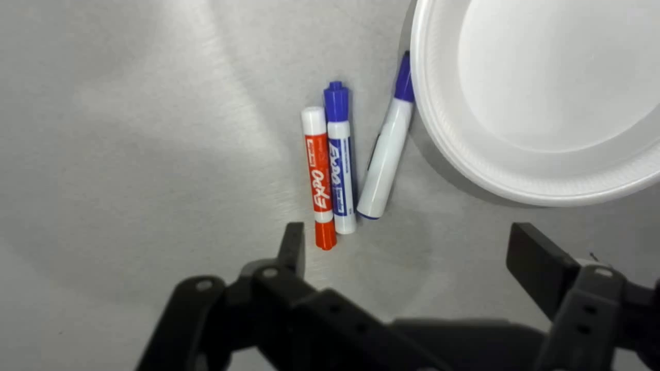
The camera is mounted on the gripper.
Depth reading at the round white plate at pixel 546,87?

It's roughly 270 millimeters from the lens.

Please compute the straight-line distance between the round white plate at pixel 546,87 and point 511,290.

Straight line: 182 millimeters.

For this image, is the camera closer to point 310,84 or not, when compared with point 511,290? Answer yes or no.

Yes

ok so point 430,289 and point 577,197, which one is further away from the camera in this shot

Point 430,289.

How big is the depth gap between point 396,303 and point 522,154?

It's 76 millimeters deeper.

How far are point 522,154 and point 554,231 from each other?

Close to 84 millimeters.

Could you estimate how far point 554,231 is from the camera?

It's about 319 millimeters away.

